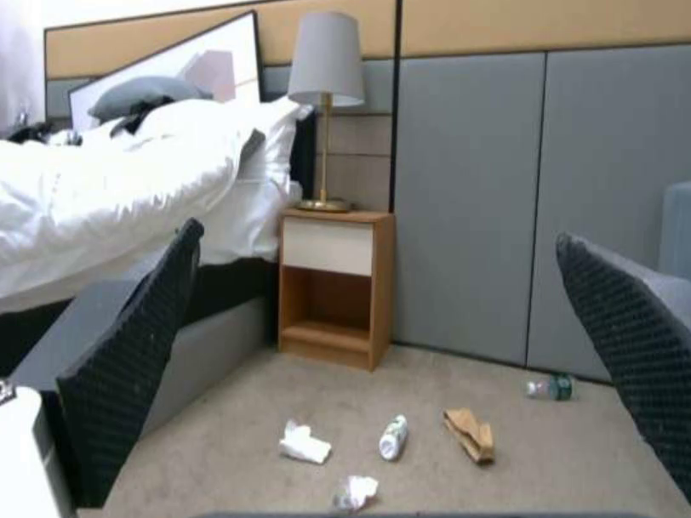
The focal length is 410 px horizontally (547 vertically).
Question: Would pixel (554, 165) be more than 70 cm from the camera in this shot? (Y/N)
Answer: Y

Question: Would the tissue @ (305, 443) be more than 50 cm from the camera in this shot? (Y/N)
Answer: Y

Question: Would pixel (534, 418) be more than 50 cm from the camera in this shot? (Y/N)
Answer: Y

